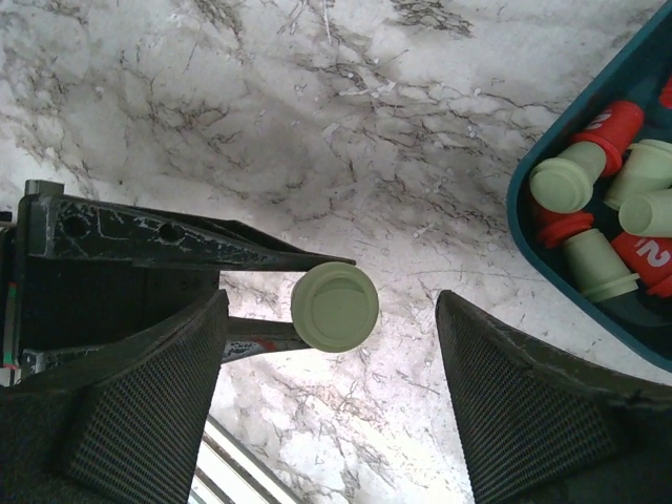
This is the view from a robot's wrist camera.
Would lining up on the dark teal storage basket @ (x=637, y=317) mean heading right? Write 1 for yes and 0 for no.
1
Would the gripper still be short of the dark teal storage basket after advancing 5.8 inches in the direction it points? Write 1 for yes and 0 for no.
0
Fingertips to the green-lidded white cup @ (x=334, y=298), what's the distance? [inches] Digits only.
0.5
